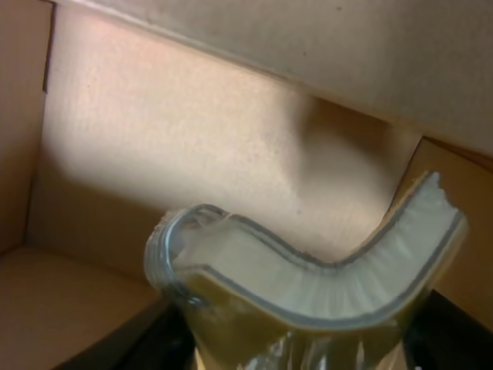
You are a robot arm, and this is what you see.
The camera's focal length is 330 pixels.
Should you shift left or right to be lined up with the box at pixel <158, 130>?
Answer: Left.
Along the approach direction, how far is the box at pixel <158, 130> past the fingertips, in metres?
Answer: ~0.090m.
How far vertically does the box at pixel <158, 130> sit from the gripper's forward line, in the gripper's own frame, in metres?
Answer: Up by 0.026m.
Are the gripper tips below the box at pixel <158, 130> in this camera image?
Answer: Yes.
